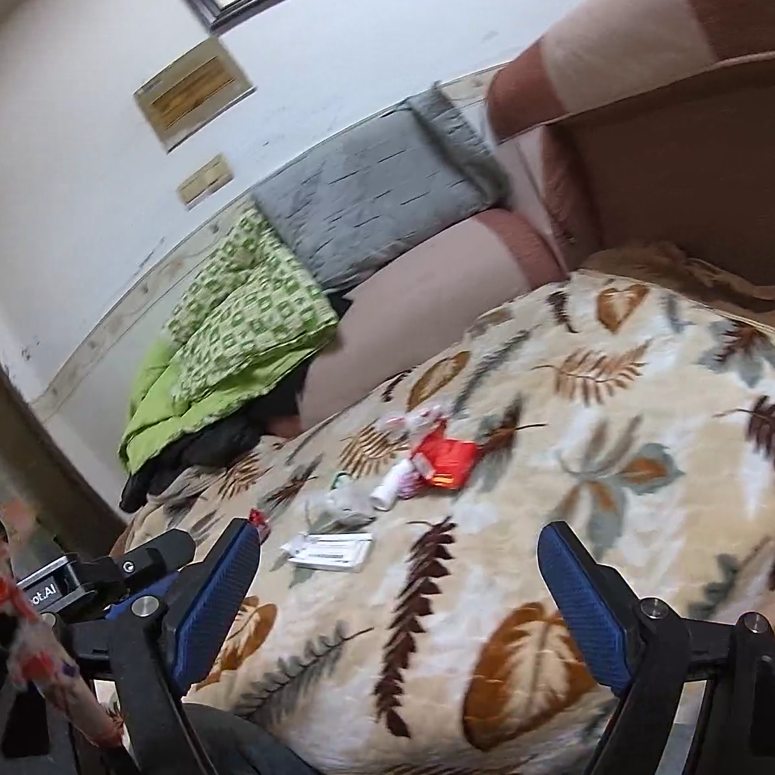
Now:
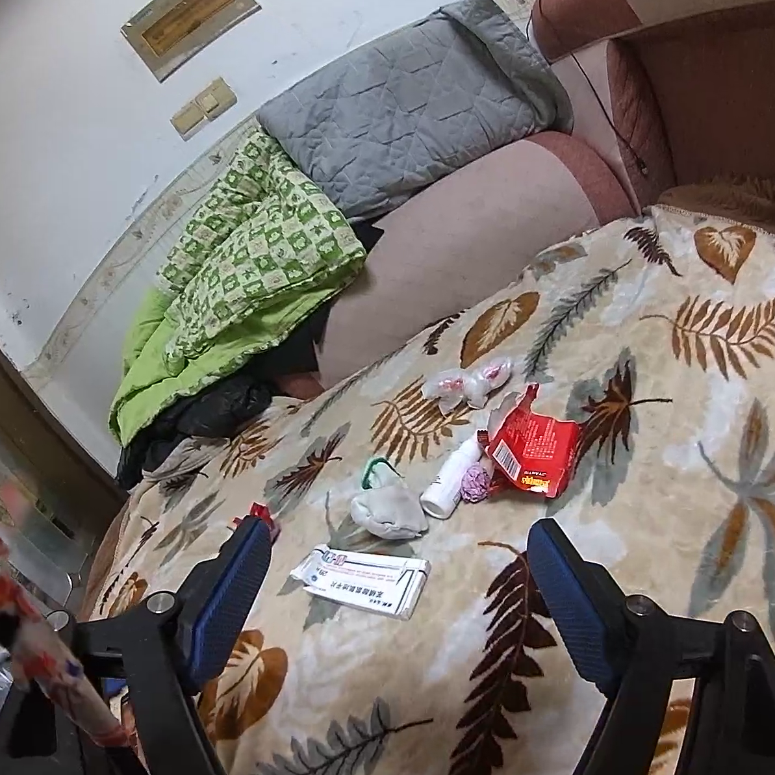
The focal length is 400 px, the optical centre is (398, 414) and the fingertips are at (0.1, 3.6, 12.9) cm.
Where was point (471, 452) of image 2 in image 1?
[406, 465]
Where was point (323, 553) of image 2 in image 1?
[304, 536]
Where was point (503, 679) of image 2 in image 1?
[416, 597]
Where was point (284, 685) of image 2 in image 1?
[274, 625]
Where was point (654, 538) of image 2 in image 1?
[516, 509]
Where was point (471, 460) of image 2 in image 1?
[405, 470]
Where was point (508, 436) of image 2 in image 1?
[425, 451]
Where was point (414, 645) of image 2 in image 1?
[362, 585]
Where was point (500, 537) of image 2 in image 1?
[421, 517]
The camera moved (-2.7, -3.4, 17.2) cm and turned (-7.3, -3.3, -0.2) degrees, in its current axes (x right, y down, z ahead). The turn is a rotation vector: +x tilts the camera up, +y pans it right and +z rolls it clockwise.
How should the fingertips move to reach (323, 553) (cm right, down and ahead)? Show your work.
Same point in image 1: (304, 536)
Lens distortion: small
Without the rotation = (304, 536) rotated by (7.3, 3.3, 0.2) degrees = (330, 481)
Disparity in y = 481 - 553 = -72 px
Pixels from centre = 481 - 414 = 67 px
Depth = (focal length · move down - pixels from centre · move ahead) / disparity = (400 · (-3.4) - 67 · 17.2) / (-72) = (-1360 - 1152.4) / (-72) = -2512.4 / (-72) = 34.9 cm
Right of the camera ≈ -6.9 cm
Down from the camera ≈ 12.7 cm
From the fingertips = (right, down, depth) - fingertips = (-6.9, 12.7, 34.9) - (0.1, 3.6, 12.9) = (-7.0, 9.1, 22.0) cm
Between the fingers? no
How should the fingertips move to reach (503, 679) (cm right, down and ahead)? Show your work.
Same point in image 1: (416, 597)
Lens distortion: too large to triangulate
Estimated depth ≈ 20.0 cm
Right of the camera ≈ 6.5 cm
Down from the camera ≈ 16.2 cm
From the fingertips = (right, down, depth) - fingertips = (6.5, 16.2, 20.0) - (0.1, 3.6, 12.9) = (6.4, 12.6, 7.1) cm
Between the fingers? no
